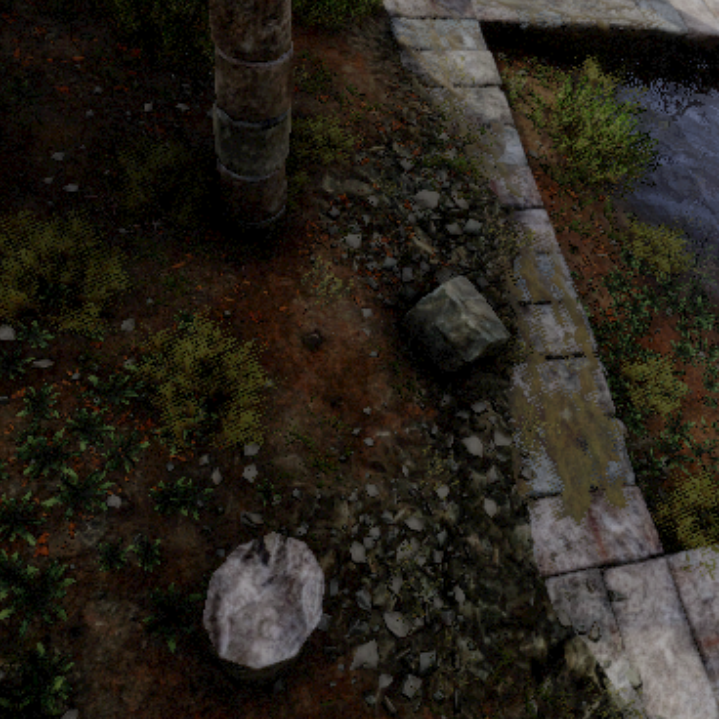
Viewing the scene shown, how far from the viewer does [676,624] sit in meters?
4.87

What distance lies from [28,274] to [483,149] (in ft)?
16.4

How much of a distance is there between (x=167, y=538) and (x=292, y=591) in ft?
4.94

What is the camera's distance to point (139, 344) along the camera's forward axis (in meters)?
4.62

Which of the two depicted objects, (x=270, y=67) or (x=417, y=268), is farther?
(x=417, y=268)

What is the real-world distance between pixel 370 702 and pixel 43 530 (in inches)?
89.4

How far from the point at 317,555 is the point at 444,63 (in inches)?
246

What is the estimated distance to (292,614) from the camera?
2.96 metres

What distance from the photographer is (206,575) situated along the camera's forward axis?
415cm

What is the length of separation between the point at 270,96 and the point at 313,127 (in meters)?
2.24

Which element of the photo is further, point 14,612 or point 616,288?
point 616,288

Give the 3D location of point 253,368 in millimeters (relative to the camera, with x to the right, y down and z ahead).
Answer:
(-765, 55, 4675)

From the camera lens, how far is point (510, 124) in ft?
24.5

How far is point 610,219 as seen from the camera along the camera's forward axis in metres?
7.38

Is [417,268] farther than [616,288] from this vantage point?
No

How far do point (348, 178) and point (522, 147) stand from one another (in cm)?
250

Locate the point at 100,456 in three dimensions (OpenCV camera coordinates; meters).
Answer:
(-1.65, 0.61, 4.19)

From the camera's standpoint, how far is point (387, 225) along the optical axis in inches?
244

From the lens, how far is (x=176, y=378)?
4467 mm

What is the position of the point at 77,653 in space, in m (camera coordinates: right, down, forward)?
(-1.58, 1.66, 3.74)

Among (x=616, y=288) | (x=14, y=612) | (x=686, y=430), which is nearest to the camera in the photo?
(x=14, y=612)

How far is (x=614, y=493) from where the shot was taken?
5.28m

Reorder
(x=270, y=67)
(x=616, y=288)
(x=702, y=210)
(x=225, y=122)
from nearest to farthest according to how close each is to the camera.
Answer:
(x=270, y=67) < (x=225, y=122) < (x=616, y=288) < (x=702, y=210)
